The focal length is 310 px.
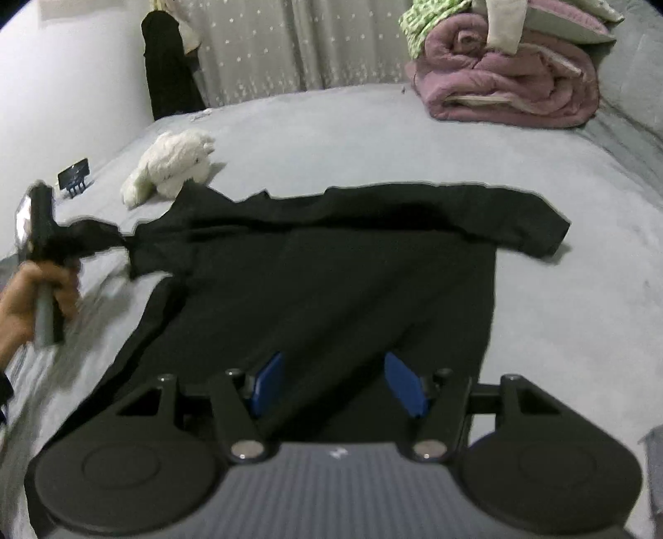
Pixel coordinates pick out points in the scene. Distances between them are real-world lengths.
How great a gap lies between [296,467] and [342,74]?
258.7 cm

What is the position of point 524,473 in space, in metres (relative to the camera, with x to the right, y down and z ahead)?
(0.036, 0.037, 0.043)

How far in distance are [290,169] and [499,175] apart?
37.7 cm

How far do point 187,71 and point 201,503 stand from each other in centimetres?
300.8

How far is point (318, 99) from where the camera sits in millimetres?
1041

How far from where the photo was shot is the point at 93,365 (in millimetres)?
264

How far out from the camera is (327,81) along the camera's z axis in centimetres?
206.1

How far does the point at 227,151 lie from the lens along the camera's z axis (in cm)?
70.7

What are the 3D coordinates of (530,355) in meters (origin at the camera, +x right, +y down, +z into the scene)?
(0.161, 0.059, 0.219)

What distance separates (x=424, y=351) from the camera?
233mm

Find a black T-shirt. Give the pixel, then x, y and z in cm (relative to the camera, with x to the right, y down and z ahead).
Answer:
(332, 290), at (-0.7, 0.5, 28.5)

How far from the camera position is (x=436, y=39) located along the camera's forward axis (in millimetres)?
592

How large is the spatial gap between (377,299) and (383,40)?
7.928ft

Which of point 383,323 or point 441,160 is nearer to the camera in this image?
point 383,323

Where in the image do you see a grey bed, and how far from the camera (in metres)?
[373, 132], 0.645 metres

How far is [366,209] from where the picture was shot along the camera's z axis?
338 millimetres

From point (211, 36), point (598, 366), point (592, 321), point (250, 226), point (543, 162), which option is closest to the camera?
point (598, 366)

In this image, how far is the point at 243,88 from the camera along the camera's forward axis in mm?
2136

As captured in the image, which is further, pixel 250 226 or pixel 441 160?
pixel 441 160
